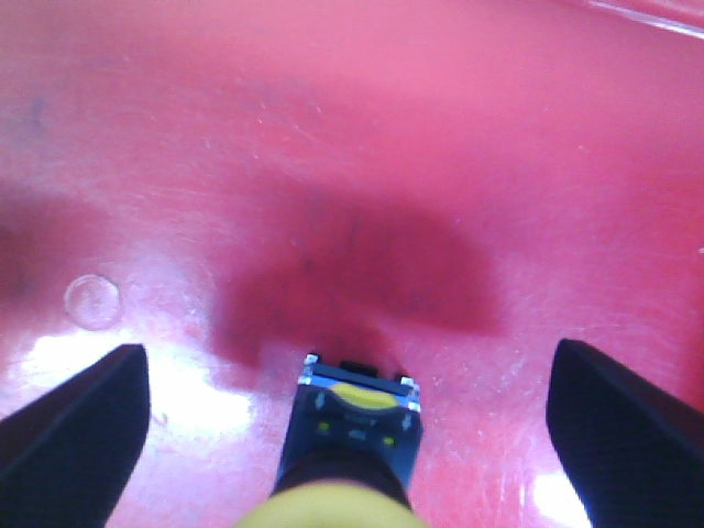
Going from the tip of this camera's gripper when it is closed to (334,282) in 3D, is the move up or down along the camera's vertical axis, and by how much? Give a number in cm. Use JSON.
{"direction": "up", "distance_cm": 2.0}

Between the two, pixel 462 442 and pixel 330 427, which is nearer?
pixel 330 427

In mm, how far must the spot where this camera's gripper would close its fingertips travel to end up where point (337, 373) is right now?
31

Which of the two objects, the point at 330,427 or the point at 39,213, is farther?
the point at 39,213

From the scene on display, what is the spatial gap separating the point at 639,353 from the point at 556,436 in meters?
0.07

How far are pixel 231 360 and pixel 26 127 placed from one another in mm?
87

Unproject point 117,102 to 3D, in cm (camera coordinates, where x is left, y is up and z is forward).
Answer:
(6.5, 4.0, 15.2)

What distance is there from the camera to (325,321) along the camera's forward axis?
156 millimetres

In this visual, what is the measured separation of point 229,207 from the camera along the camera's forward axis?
0.504ft

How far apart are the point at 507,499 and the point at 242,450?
0.08m

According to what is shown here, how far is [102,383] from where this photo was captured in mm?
95

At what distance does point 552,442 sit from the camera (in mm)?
106

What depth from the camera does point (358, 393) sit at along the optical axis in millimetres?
123

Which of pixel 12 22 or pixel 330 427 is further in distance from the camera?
pixel 12 22

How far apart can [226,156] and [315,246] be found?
0.04 metres

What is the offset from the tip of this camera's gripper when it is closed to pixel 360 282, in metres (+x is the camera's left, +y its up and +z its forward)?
(-0.002, 0.020, 0.035)

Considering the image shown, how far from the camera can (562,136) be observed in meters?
0.15

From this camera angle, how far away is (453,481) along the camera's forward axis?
159 mm

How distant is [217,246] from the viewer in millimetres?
154

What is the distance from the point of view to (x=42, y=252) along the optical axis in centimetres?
15.5

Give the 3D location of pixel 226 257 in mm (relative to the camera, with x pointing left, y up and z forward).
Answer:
(36, -3, 155)

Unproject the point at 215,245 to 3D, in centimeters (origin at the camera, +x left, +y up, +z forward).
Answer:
(3.9, 0.0, 15.4)

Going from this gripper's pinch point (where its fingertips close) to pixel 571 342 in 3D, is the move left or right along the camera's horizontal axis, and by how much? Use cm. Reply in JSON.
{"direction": "right", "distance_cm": 4.5}

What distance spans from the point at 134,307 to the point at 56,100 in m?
0.06

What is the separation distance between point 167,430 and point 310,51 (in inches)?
4.03
